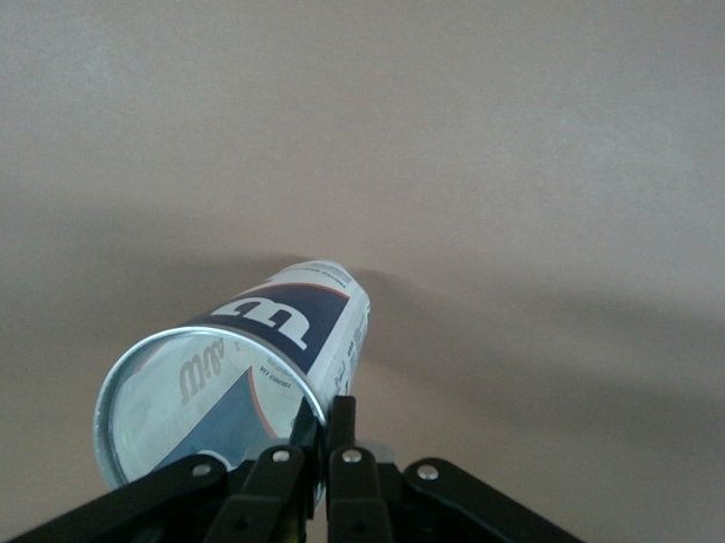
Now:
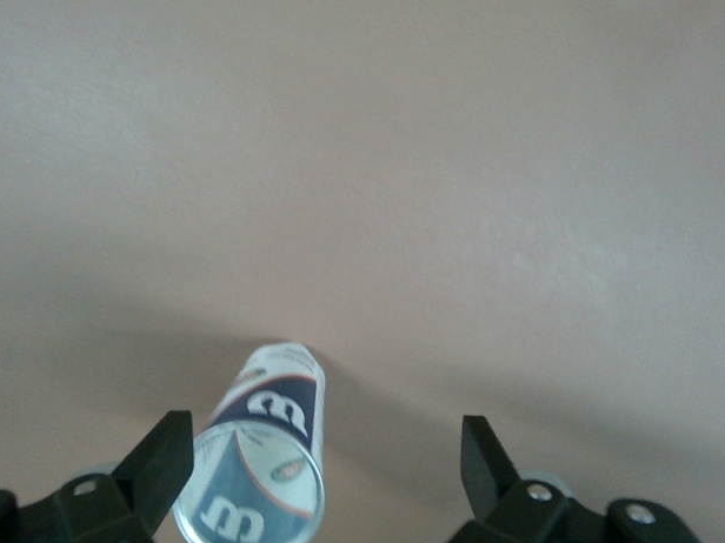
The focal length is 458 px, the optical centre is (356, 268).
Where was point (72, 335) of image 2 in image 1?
[65, 263]
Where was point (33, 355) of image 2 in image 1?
[30, 289]
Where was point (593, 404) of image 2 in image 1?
[665, 283]
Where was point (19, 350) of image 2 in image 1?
[14, 286]
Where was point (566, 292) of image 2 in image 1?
[627, 150]
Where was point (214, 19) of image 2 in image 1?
out of view
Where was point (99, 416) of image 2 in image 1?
[111, 347]
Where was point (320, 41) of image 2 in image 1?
out of view
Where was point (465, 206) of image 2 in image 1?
[494, 56]
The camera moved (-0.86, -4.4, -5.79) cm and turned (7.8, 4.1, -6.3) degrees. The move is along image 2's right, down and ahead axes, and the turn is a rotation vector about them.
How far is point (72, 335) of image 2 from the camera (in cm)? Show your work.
Same point in image 1: (65, 263)
Lens distortion: small
Corrected for the turn = (65, 263) rotated by (-7.8, -4.1, 6.3) degrees = (15, 291)
Parallax in x = 15 - 72 = -57 px
Pixels from centre = 15 - 356 = -341 px
Depth = (focal length * move right - pixels from centre * move ahead) / parallax = (458 * (-0.86) - (-341) * (-5.79)) / (-57) = (-393.88 - 1974.39) / (-57) = -2368.27 / (-57) = 41.5 cm
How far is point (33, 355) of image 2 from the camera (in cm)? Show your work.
Same point in image 1: (30, 289)
Lens distortion: small
Corrected for the turn = (30, 289) rotated by (-7.8, -4.1, 6.3) degrees = (-30, 315)
Parallax in x = -30 - 33 = -63 px
Pixels from centre = -30 - 356 = -386 px
Depth = (focal length * move right - pixels from centre * move ahead) / parallax = (458 * (-0.86) - (-386) * (-5.79)) / (-63) = (-393.88 - 2234.94) / (-63) = -2628.82 / (-63) = 41.7 cm
